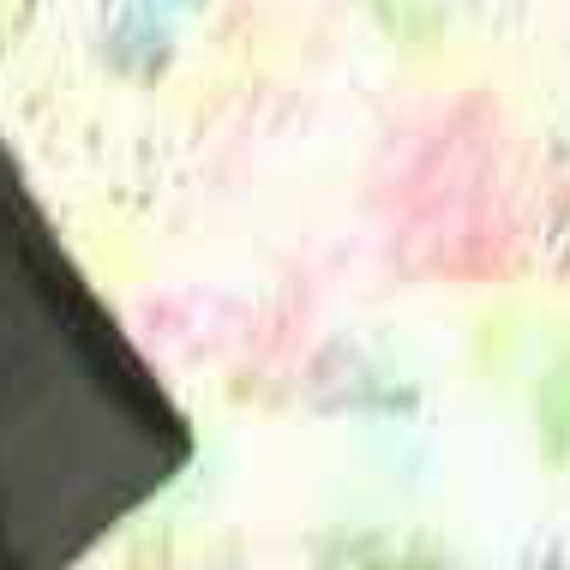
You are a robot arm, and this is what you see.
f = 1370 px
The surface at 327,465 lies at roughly 0.27 m from the camera.
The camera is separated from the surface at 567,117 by 0.26 m.
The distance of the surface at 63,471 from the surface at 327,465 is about 0.06 m.
